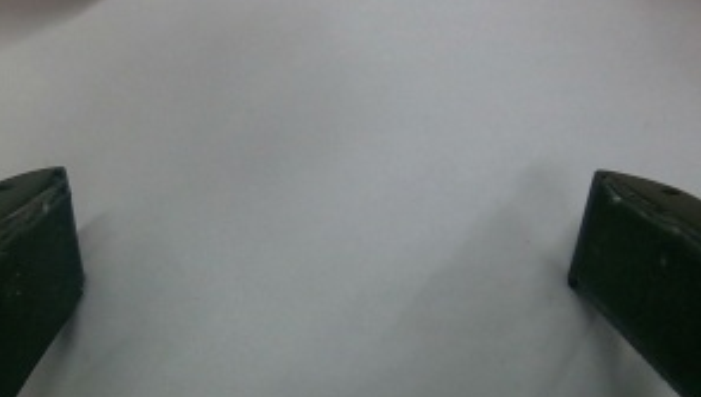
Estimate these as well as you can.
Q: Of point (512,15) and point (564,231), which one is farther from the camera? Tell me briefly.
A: Farther: point (512,15)
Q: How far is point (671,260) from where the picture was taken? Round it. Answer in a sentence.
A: That's 7 cm.
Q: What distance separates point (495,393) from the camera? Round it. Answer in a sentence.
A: It's roughly 9 cm from the lens.
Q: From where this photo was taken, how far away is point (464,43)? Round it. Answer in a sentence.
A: The depth is 13 cm.
